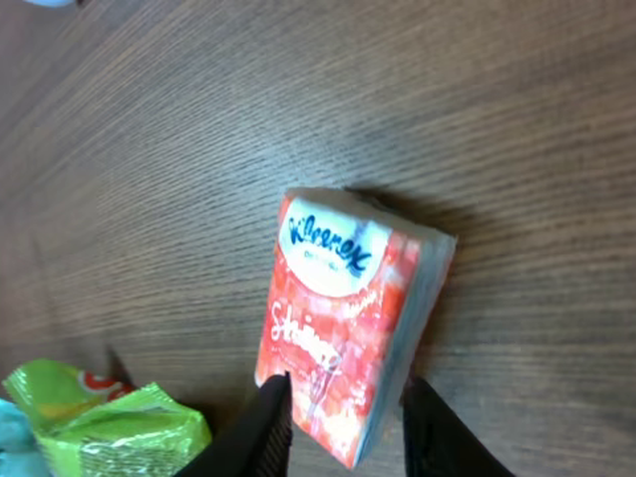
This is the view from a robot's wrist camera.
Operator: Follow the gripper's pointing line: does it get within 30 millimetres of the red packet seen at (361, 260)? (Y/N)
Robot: Y
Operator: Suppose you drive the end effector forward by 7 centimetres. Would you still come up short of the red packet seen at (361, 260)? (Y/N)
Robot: N
